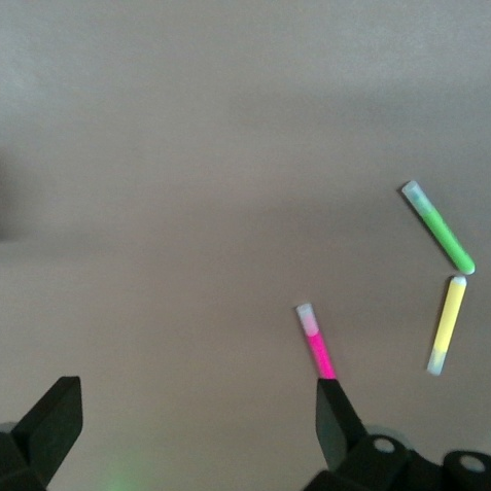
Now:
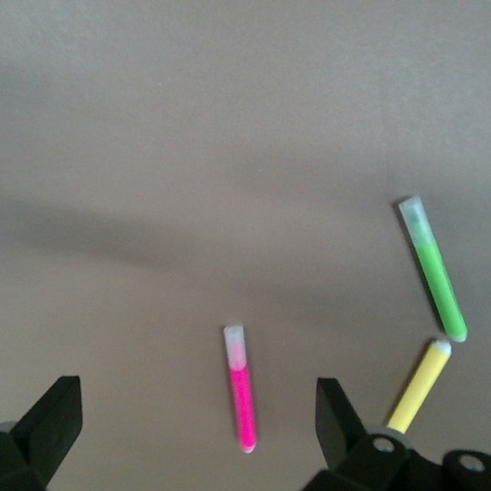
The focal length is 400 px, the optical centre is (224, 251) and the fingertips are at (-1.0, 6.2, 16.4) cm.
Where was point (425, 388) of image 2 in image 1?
[454, 314]
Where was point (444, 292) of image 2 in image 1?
[451, 243]
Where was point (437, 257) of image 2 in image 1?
[439, 219]
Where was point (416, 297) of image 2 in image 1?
[431, 250]
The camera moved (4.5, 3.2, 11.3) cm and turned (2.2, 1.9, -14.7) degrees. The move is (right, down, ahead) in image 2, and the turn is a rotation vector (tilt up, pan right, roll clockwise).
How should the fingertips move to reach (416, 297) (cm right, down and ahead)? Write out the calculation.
Match in image 1: (431, 250)
Lens distortion: small
Corrected for the turn = (431, 250) rotated by (-2.2, -1.9, 14.7) degrees = (407, 315)
Shift in y = 315 - 297 = 18 px
Pixels from centre = 315 - 251 = 64 px
Depth = (focal length * move down - pixels from centre * move ahead) / shift = (400 * 3.2 - 64 * 11.3) / 18 = (1280 - 723.2) / 18 = 556.8 / 18 = 30.9 cm
Right of the camera = (x - centre x) * depth / focal length = (416 - 224) * 30.9 / 400 = 14.8 cm
Down from the camera = (y - centre y) * depth / focal length = (297 - 251) * 30.9 / 400 = 3.6 cm
Offset = (right, down, depth) - fingertips = (14.8, 3.6, 30.9) - (-1.0, 6.2, 16.4) = (15.8, -2.6, 14.5) cm
Between the fingers? no
